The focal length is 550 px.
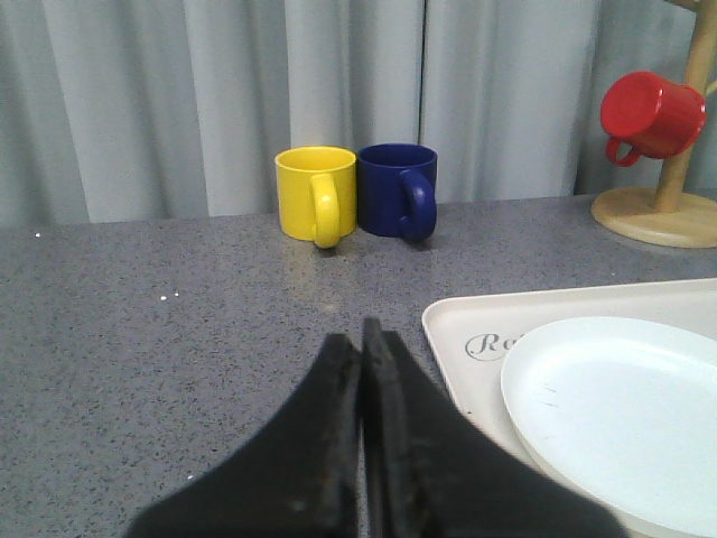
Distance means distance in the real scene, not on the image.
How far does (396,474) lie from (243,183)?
0.603 m

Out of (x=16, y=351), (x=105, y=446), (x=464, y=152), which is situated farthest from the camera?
(x=464, y=152)

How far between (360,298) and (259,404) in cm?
14.8

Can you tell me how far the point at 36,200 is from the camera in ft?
2.217

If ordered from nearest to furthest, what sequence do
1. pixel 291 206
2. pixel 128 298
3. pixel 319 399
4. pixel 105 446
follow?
pixel 319 399, pixel 105 446, pixel 128 298, pixel 291 206

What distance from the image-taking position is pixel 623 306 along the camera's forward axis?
1.527 ft

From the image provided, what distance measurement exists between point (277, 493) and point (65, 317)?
0.473 meters

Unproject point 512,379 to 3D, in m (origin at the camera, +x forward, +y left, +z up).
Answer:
(0.367, -0.102, -0.090)

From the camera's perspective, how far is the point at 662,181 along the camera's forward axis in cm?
61.0

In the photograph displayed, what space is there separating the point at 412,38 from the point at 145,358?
42.0cm

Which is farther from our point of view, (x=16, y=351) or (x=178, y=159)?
(x=178, y=159)

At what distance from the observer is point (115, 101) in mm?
599

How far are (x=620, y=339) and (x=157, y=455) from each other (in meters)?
0.326

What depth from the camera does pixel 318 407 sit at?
8.6cm

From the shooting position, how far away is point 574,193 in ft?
2.353

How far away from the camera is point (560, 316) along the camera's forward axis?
0.454 m

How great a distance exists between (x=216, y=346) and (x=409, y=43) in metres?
0.381

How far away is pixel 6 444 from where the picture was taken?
13.45 inches

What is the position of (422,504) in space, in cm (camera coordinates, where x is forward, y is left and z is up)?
(6.3, -0.7, -3.0)

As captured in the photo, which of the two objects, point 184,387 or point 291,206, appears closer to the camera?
point 184,387

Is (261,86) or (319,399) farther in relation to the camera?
(261,86)

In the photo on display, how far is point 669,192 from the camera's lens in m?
0.609

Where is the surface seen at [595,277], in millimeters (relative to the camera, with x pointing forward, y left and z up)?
(513, -219, -31)
